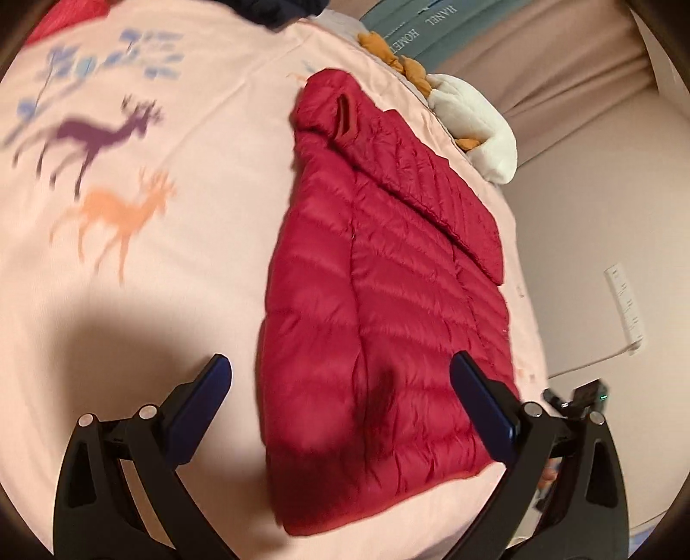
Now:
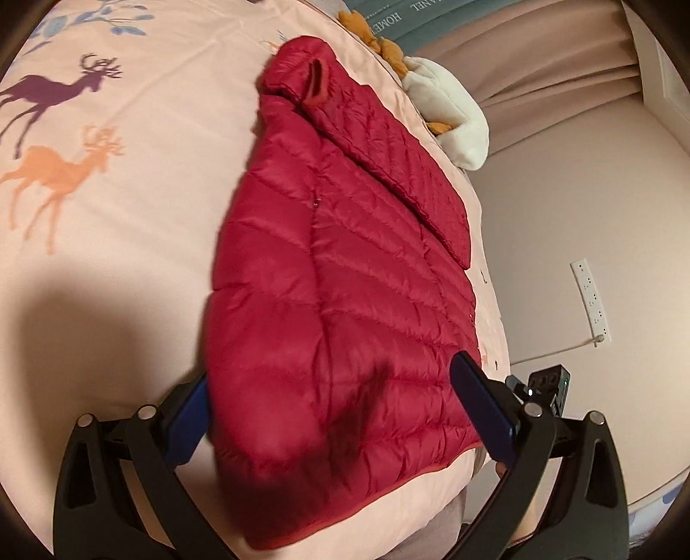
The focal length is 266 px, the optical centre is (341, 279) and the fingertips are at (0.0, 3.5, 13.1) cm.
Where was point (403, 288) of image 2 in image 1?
[435, 308]
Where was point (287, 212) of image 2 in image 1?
[329, 245]
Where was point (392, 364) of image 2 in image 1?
[422, 377]
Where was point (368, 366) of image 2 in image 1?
[400, 378]
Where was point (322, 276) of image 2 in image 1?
[361, 301]
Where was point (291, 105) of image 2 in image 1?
[324, 142]
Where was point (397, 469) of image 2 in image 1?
[426, 471]
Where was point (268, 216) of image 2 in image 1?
[312, 250]
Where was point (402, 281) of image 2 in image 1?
[434, 302]
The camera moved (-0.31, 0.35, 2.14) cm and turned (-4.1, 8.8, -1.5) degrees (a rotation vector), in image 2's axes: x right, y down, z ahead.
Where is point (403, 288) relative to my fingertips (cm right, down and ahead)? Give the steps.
Same point in image 1: (435, 308)
Lens distortion: too large to triangulate
Depth ≈ 19.9 cm
Right of the camera = (x - centre x) · depth / focal length = (403 - 341) · 19.9 / 266 = 4.6 cm
Down from the camera = (y - centre y) · depth / focal length = (288 - 279) · 19.9 / 266 = 0.7 cm
Offset = (right, down, depth) - fingertips = (4.6, 0.7, 19.9) - (0.0, 3.5, 13.1) = (4.6, -2.8, 6.8) cm
Between the fingers? no
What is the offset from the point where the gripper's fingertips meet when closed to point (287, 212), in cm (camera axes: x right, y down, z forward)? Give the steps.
Same point in image 1: (329, 245)
Lens distortion: too large to triangulate
Depth ≈ 14.5 cm
Right of the camera ≈ -3.1 cm
Down from the camera ≈ -3.8 cm
Offset = (right, down, depth) - fingertips = (-3.1, -3.8, 14.5) - (0.0, 3.5, 13.1) = (-3.1, -7.3, 1.4) cm
Between the fingers? no
